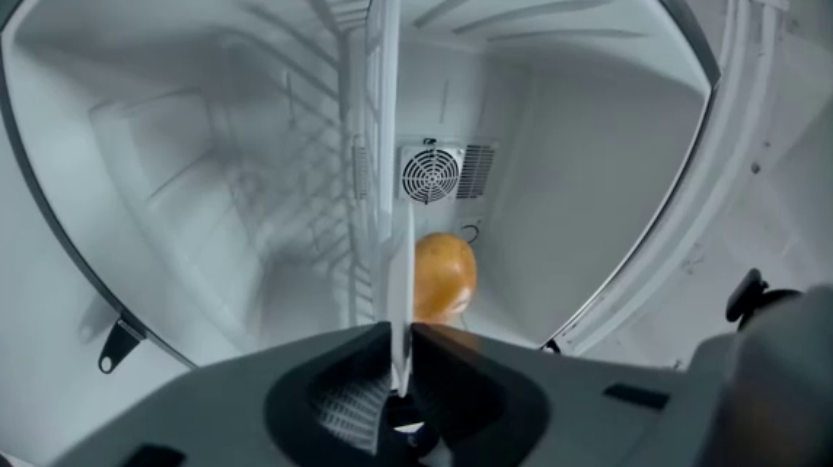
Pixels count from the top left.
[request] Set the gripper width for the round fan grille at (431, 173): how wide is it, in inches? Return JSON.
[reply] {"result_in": 3.2}
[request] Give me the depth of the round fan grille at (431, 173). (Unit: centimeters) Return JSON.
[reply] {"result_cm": 29.5}
